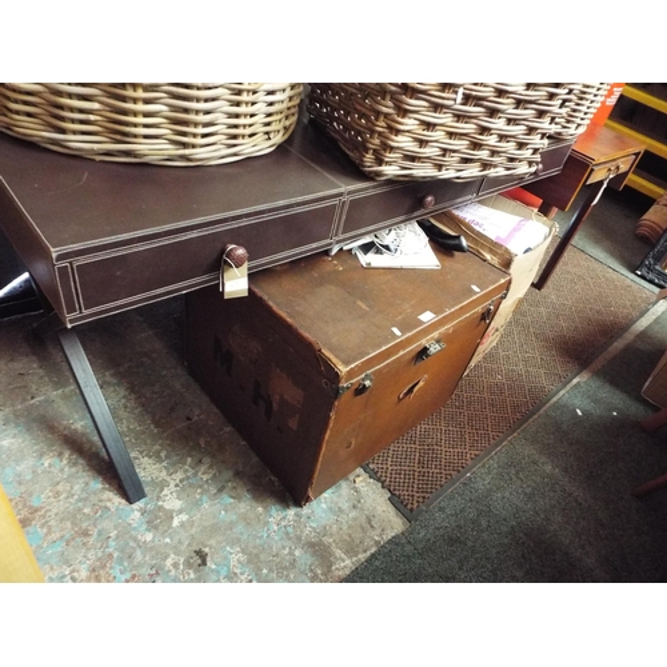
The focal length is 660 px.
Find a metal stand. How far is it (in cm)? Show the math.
Position in the image: (92, 399)
Opposite edges: (31, 276), (140, 498)
Size in pixels = sqrt((140 - 31)^2 + (498 - 276)^2) = 247 px
True size ≈ 53.3 cm
Distance = focal length * true size / size in pixels = 660 * 53.3 / 247 = 142.4 cm
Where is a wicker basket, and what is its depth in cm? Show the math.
Position in the image: (440, 126)
Opposite edges: (310, 112), (552, 128)
Size in pixels = sqrt((552 - 310)^2 + (128 - 112)^2) = 243 px
True size ≈ 46.2 cm
Distance = focal length * true size / size in pixels = 660 * 46.2 / 243 = 125.5 cm
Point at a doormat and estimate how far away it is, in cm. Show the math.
Position in the image: (512, 375)
Opposite edges: (392, 492), (619, 274)
Size in pixels = sqrt((619 - 392)^2 + (492 - 274)^2) = 315 px
True size ≈ 99.2 cm
Distance = focal length * true size / size in pixels = 660 * 99.2 / 315 = 207.8 cm
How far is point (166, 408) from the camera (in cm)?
169.3
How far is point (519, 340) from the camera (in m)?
2.19
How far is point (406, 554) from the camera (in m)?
1.53
